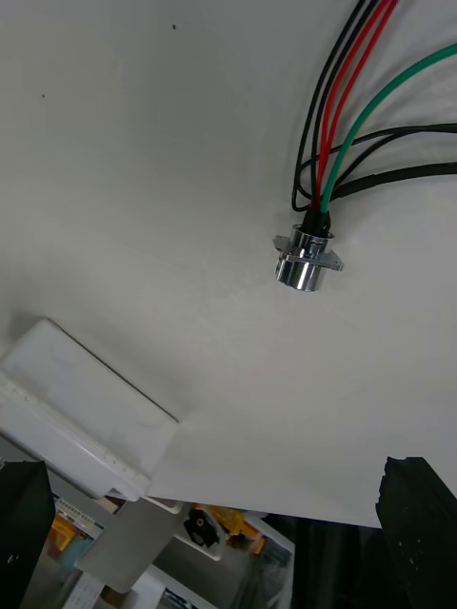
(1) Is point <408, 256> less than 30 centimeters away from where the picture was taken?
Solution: yes
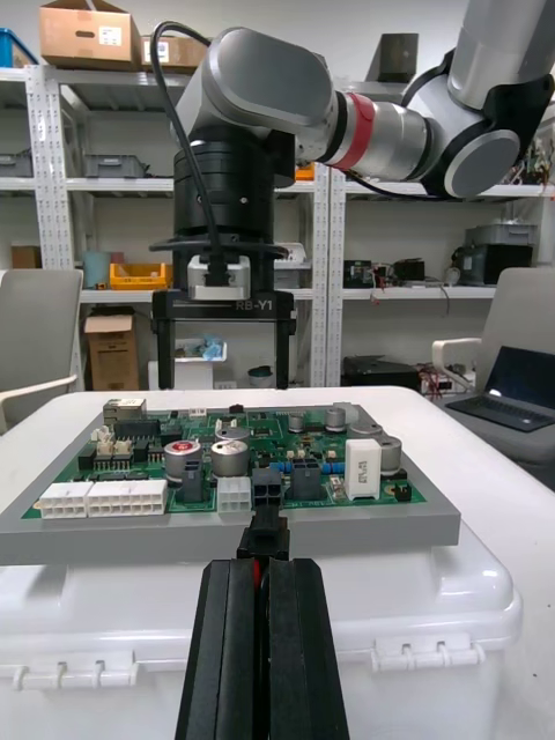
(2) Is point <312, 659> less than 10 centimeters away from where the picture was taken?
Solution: yes
